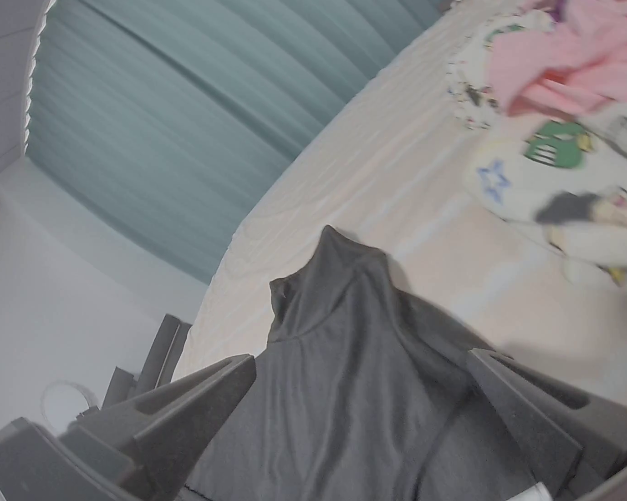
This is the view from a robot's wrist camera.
Input: What's the depth to the spot at (461, 32) in cm?
Output: 35.4 centimeters.
Input: Please tell me the depth of the spot at (486, 71) as seen from the camera. [cm]
Output: 11.6 centimeters.
Input: camera-to-spot at (347, 74) minus camera-to-spot at (274, 204) in cm?
Output: 23.4 centimeters.
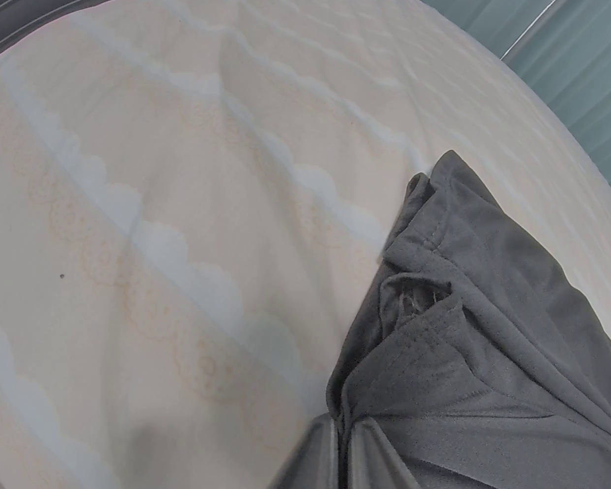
Input: What's the depth to the spot at (157, 174) in cm?
Output: 10.7 centimeters.
Input: Please tell me the depth of the spot at (199, 135) as seen from the camera. [cm]
Output: 12.2 centimeters.
Input: camera-to-spot at (389, 194) minus camera-to-spot at (143, 381) in cm?
Output: 7.0 centimeters.
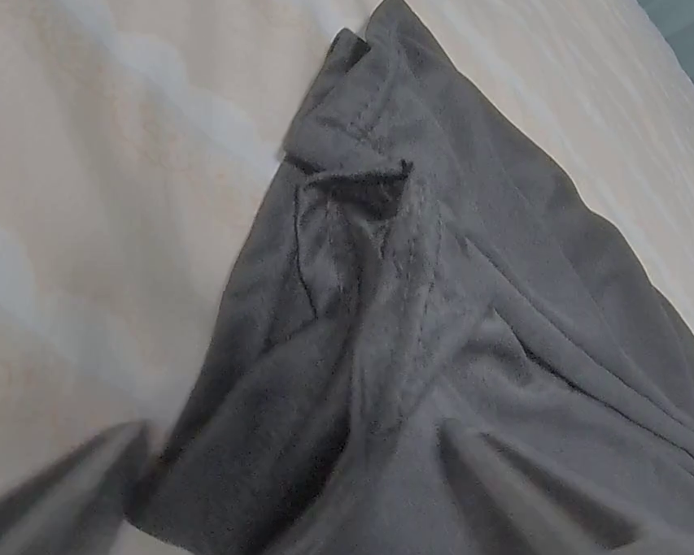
Input: What's the depth to the spot at (104, 19) in cm?
Output: 9.9 centimeters.
Input: Please tell me the depth of the spot at (110, 44) as seen from the camera. [cm]
Output: 9.9 centimeters.
Input: camera-to-spot at (658, 215) minus camera-to-spot at (451, 63) in cm?
Output: 16.5 centimeters.
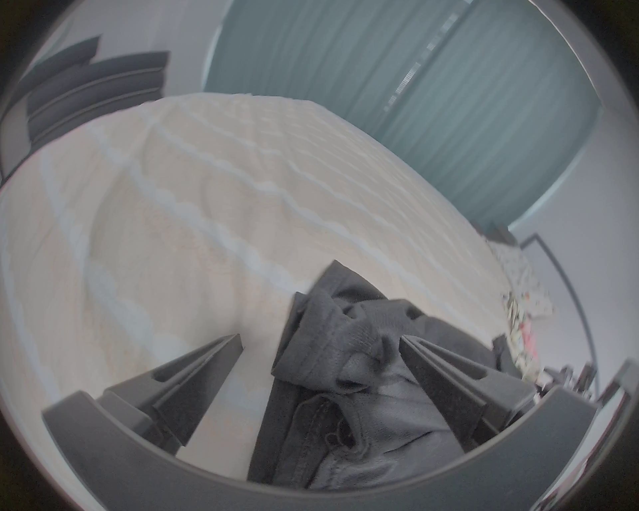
Input: What's the depth to the spot at (324, 239) in cm?
Output: 16.0 centimeters.
Input: Please tell me the depth of the spot at (247, 243) as seen from the camera. [cm]
Output: 12.0 centimeters.
Input: camera-to-spot at (408, 178) minus camera-to-spot at (265, 223) in cm?
Output: 45.1 centimeters.
